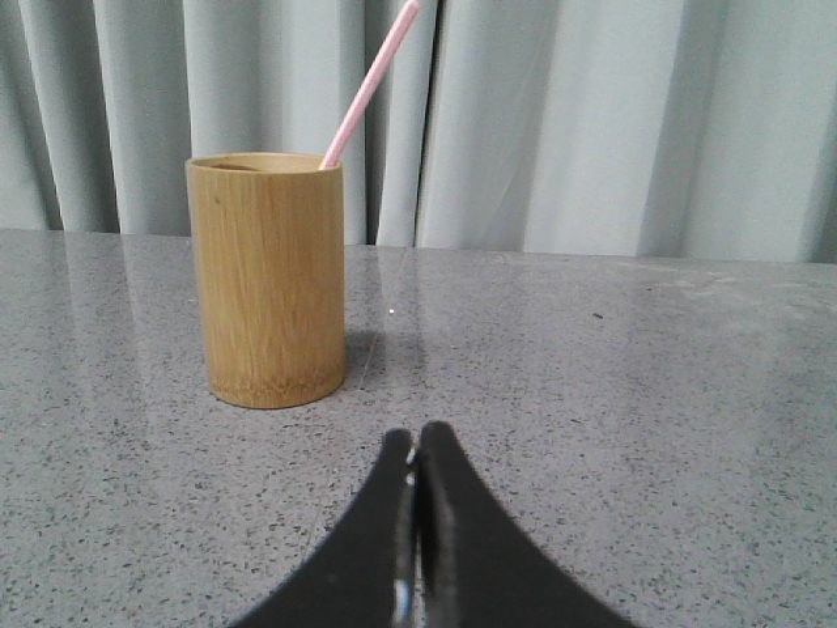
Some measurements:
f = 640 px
distance from the straight chopstick seen at (372, 85) to the tall tan bamboo cup seen at (268, 280)? Tell me briefly.

12.0 cm

How wide is the tall tan bamboo cup seen at (268, 280) where the fingers would close on it? Tell me briefly.

7.6 cm, roughly.

how far away is the straight chopstick seen at (372, 85) from the camera in this shot
Tell me briefly.

Roughly 35.0 cm.

How long is the tall tan bamboo cup seen at (268, 280), measured along its longest visible side? Answer in a sentence.

It comes to about 14.8 cm.

What is the distance between the camera and the tall tan bamboo cup seen at (268, 280)? Tell me briefly.

Somewhere near 32.4 cm.

